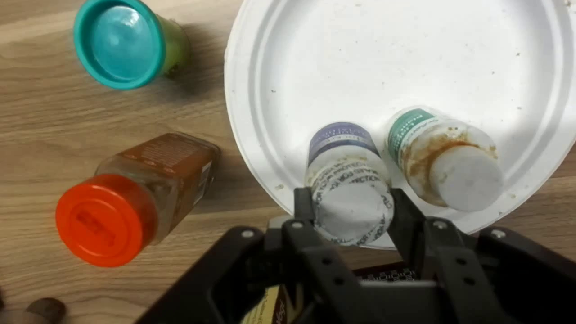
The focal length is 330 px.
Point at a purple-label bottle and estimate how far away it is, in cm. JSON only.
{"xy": [348, 173], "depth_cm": 15.3}
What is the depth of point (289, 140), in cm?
23.7
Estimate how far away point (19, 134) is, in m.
0.267
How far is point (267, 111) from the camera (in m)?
0.232
